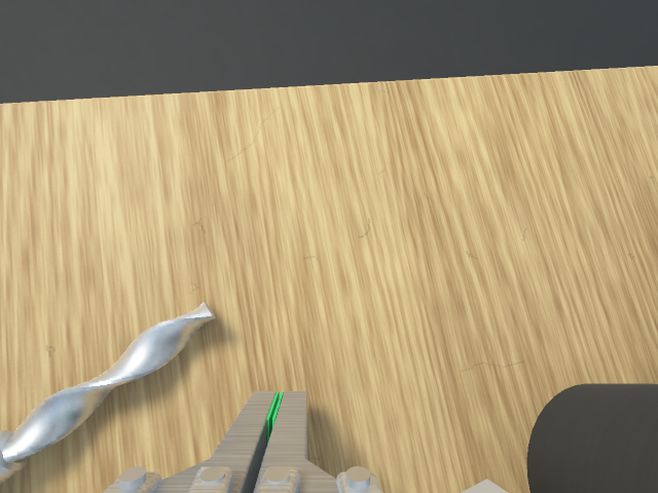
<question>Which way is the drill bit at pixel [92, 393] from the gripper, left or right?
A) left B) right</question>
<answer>A</answer>
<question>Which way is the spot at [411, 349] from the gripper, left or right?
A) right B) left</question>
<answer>A</answer>
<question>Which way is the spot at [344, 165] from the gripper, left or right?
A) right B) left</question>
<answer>A</answer>
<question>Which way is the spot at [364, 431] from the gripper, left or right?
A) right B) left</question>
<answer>A</answer>
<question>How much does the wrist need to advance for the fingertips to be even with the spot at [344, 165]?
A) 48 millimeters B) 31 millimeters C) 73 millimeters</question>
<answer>B</answer>
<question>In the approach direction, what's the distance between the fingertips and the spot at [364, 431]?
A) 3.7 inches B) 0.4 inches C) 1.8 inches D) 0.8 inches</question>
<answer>B</answer>
